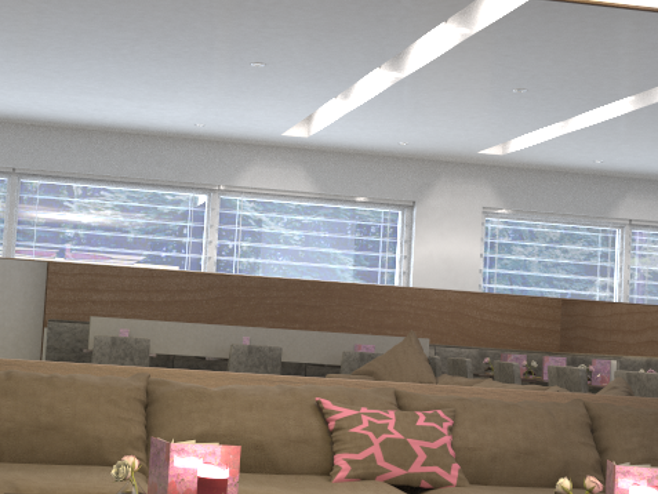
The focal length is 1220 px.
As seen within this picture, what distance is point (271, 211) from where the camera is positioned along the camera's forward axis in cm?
1085

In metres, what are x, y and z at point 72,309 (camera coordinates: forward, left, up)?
(3.86, 0.82, -0.20)

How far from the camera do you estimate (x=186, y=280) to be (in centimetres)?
396

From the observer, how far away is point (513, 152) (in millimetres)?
10460

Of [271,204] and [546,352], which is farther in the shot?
[271,204]

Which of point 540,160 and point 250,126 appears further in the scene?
point 540,160

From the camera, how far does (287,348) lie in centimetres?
403

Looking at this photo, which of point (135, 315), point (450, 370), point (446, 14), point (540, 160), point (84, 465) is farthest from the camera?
point (540, 160)

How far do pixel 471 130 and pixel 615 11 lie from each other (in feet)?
11.2

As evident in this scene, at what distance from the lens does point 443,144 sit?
10211 millimetres

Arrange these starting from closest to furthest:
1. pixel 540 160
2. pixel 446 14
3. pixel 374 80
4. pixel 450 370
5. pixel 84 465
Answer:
pixel 84 465, pixel 450 370, pixel 446 14, pixel 374 80, pixel 540 160

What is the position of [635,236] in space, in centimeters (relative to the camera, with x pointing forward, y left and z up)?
(1173, -283, 10)

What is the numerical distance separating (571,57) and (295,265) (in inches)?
171

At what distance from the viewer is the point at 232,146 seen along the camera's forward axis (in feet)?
34.9

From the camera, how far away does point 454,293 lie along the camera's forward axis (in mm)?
4195

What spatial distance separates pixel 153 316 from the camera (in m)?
3.93

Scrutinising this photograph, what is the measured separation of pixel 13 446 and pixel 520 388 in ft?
5.74

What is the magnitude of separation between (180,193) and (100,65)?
9.64ft

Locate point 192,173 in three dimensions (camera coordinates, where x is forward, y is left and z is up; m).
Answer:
(10.52, 1.18, 0.64)

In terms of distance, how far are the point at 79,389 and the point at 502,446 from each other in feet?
4.29

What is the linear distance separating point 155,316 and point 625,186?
328 inches

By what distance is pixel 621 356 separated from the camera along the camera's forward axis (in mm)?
4335

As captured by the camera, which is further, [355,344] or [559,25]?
[559,25]
